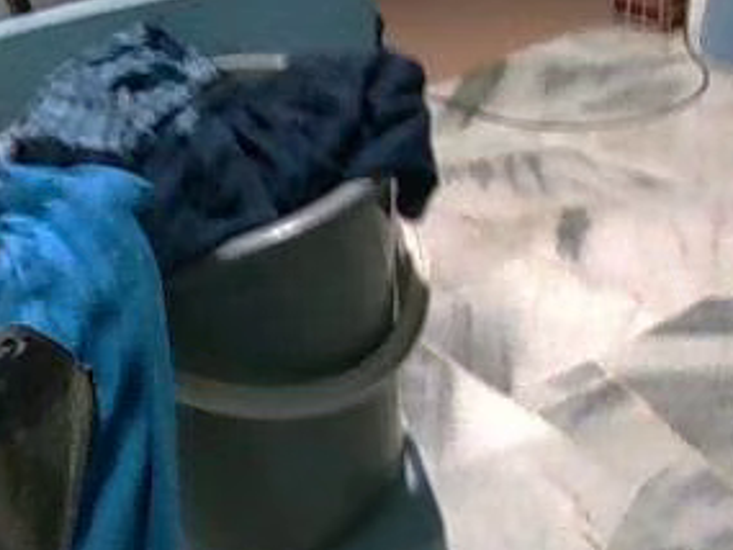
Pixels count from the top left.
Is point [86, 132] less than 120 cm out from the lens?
yep
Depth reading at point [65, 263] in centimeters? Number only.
55.8
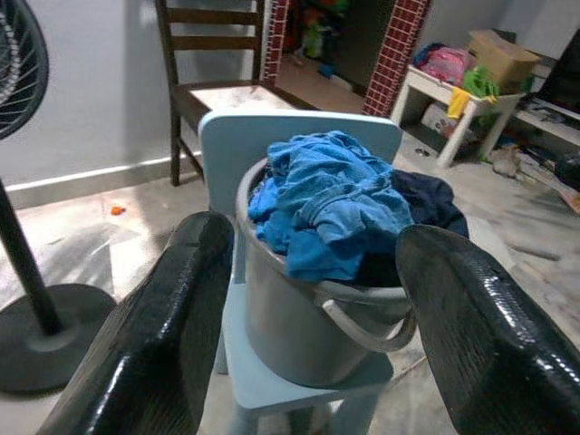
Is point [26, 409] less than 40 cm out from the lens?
nope
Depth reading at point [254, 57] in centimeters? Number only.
133.6
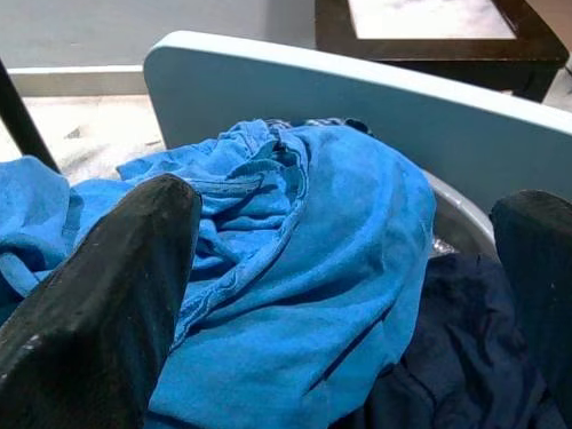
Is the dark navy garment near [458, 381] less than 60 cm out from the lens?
yep
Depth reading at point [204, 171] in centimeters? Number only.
25.3
